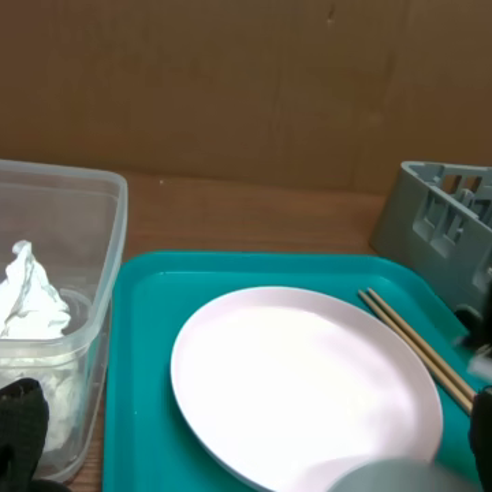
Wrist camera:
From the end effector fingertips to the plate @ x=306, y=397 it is 9.0 inches.
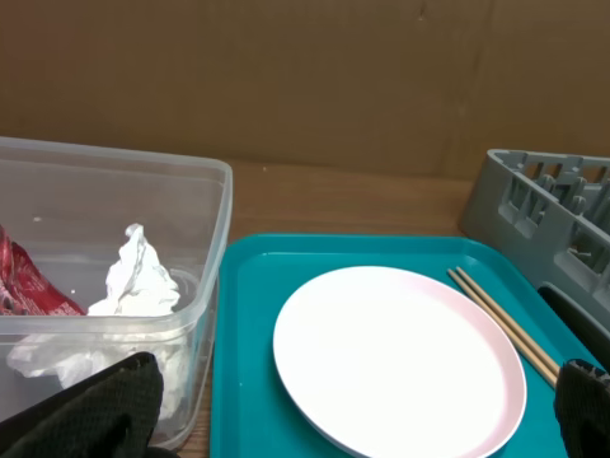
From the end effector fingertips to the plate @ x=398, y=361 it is 9.1 inches.
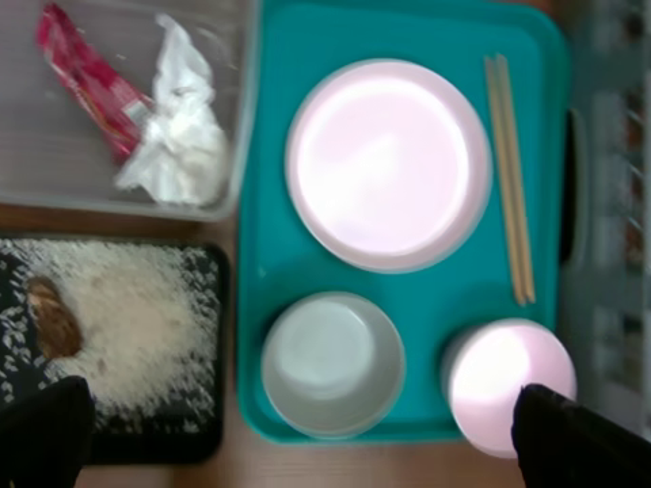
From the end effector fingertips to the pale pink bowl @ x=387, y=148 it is 13.5 inches.
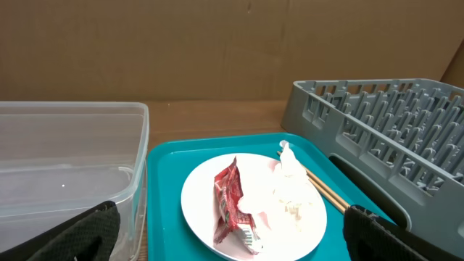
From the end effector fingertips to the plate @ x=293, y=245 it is 8.2 inches.
